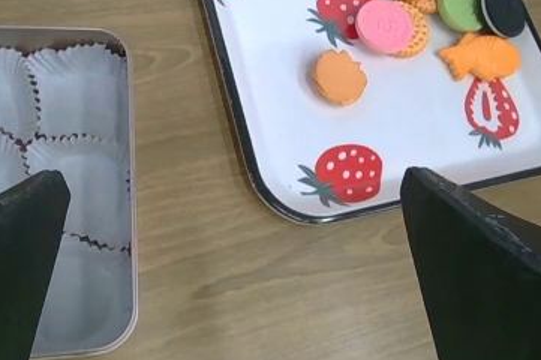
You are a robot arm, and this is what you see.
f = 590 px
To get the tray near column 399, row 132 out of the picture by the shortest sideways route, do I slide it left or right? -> right
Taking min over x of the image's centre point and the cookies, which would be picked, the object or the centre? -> the centre
